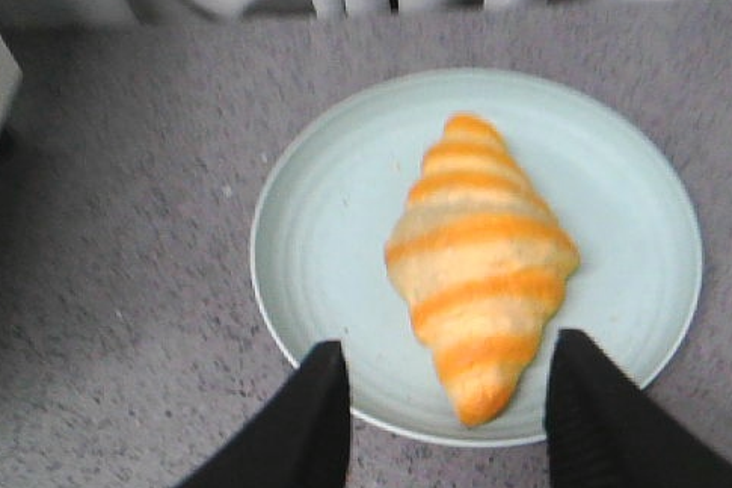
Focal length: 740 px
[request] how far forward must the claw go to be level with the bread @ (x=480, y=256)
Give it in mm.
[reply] 175 millimeters
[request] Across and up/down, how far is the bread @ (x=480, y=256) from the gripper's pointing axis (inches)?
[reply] 0.5 inches right, then 2.4 inches down
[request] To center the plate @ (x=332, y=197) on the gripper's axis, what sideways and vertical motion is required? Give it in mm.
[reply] 58 millimeters left, then 64 millimeters down
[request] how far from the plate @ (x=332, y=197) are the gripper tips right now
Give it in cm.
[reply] 26.4 centimeters
